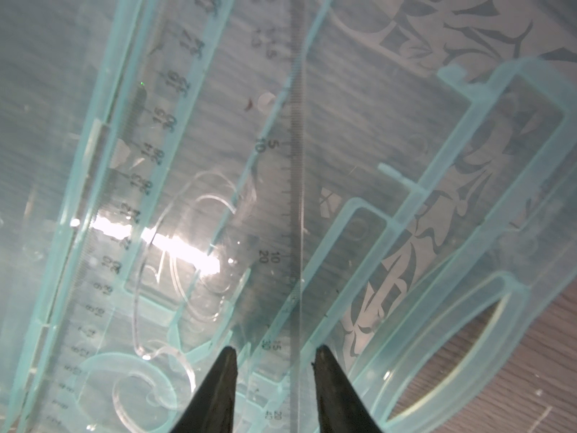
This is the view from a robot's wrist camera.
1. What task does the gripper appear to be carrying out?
The gripper appears to be positioned over clear plastic pieces, possibly to pick one up.
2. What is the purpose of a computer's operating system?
An operating system manages a computer's hardware and provides services to the programs that run on it.
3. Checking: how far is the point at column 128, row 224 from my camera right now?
3.4 inches.
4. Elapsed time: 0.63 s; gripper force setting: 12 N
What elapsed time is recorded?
0.63 s
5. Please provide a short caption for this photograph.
Clear plastic pieces with teal edges
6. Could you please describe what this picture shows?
The picture shows transparent plastic pieces with teal edges and printed scale markings, with leaf-like patterns and a wood-grain surface visible beneath them and two dark gripper fingers at the bottom.
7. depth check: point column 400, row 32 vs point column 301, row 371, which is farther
Point column 301, row 371.
